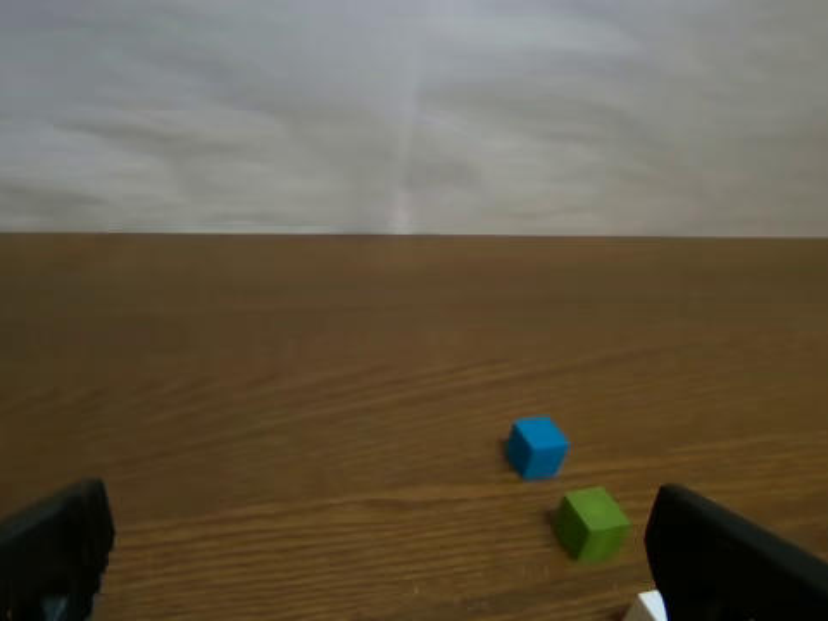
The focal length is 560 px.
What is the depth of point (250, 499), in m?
0.32
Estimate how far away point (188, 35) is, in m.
0.52
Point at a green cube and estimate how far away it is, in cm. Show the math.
Location: (589, 523)
Opposite edges: (564, 499), (616, 551)
Size in the image = sqrt((616 - 564)**2 + (551 - 499)**2) = 74 px
True size ~ 3.9 cm
Depth = focal length * true size / size in the image = 560 * 3.9 / 74 = 29.5 cm
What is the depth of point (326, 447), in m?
0.36
